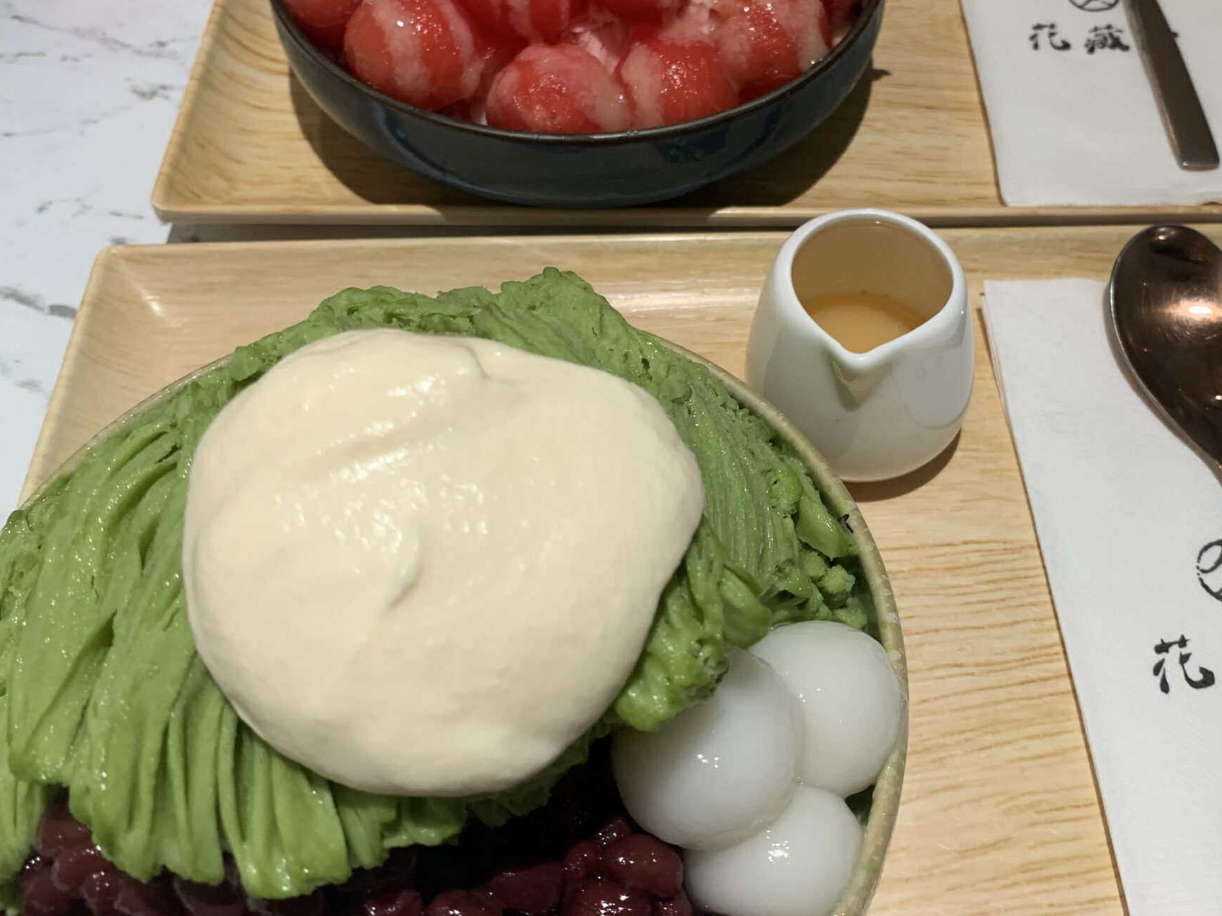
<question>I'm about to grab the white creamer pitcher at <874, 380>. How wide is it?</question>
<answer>roughly 0.048 meters</answer>
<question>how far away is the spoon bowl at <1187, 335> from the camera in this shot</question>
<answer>roughly 0.306 meters</answer>
